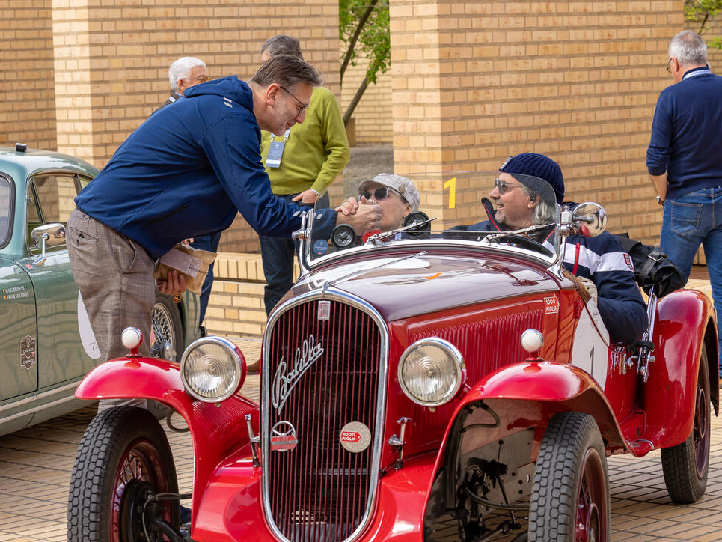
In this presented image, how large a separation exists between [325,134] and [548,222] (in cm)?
674

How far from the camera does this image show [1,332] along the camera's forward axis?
1271 centimetres

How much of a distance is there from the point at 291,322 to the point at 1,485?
4.91 metres

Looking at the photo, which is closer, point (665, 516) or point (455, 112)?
point (665, 516)

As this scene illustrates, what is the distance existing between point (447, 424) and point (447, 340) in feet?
0.93

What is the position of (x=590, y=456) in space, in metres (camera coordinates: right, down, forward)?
(0.75, 0.60, 7.88)

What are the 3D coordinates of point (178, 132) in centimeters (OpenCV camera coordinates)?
(-72, -54, 951)

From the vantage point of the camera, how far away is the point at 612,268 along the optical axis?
34.4 feet

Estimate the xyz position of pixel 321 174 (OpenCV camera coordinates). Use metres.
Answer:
(-0.26, -0.64, 15.87)

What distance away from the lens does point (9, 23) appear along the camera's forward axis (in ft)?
96.7

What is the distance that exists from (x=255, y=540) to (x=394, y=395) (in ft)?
2.13

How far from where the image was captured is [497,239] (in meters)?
9.52

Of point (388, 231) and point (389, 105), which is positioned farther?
point (389, 105)

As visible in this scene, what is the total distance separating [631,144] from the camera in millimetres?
20390

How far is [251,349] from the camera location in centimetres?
1863

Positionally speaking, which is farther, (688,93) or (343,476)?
(688,93)

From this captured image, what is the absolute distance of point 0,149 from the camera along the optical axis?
14.8 m

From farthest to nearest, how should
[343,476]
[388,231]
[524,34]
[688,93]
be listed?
[524,34]
[688,93]
[388,231]
[343,476]

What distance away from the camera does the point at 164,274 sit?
34.1 ft

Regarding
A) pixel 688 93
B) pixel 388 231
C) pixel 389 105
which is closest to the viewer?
pixel 388 231

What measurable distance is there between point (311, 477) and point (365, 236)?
193 centimetres

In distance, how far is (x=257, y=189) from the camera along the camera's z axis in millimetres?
9274

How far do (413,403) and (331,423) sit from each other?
0.31 metres
